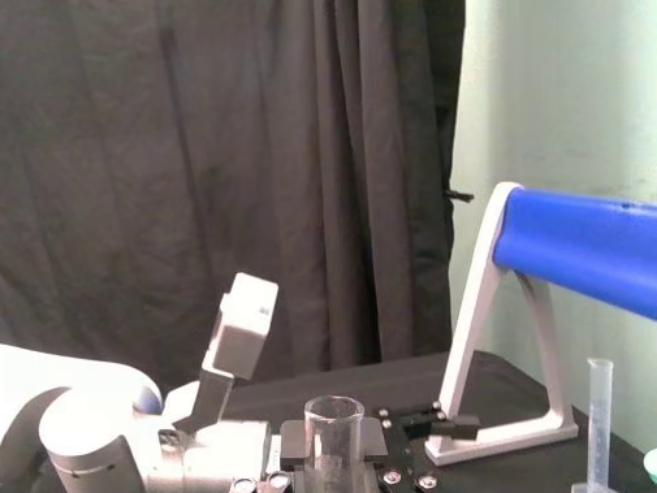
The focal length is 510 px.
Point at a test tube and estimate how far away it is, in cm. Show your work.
Position in the image: (335, 467)
Endpoints: (305, 467), (363, 467)
Span in pixels = 363 - 305 = 58 px
Actual span ~ 1.7 cm
Distance from the camera = focal length * actual span / span in pixels = 510 * 1.7 / 58 = 14.9 cm
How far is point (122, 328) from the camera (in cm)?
118.9
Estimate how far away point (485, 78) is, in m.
1.147
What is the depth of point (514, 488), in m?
0.471
